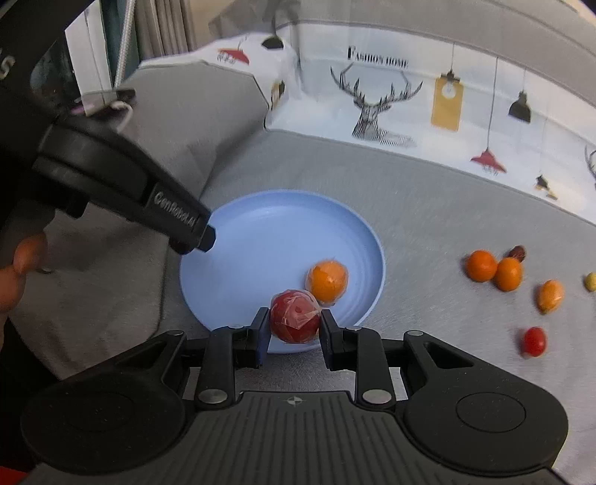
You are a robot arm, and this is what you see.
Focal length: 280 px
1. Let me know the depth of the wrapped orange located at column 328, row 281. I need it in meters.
About 0.233 meters.
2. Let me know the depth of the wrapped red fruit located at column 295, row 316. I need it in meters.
About 0.127 meters.
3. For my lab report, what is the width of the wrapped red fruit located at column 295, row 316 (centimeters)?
Approximately 2.3 centimeters.
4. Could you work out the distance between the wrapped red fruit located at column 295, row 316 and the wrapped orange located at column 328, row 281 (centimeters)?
10.9 centimeters or so.
